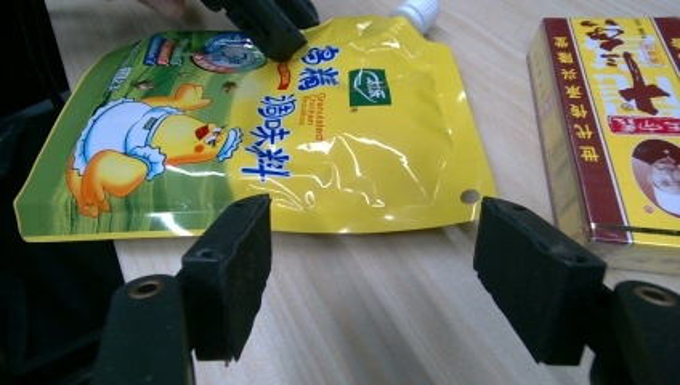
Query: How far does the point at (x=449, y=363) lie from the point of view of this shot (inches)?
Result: ~4.7 inches
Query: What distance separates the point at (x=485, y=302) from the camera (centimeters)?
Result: ~12.8 centimeters
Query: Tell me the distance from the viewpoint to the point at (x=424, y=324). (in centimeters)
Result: ~12.6 centimeters
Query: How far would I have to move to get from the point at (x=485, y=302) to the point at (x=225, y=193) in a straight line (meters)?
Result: ~0.112 meters
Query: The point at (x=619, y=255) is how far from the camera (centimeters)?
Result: ~11.9 centimeters
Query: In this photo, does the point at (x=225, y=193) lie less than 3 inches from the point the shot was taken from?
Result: No
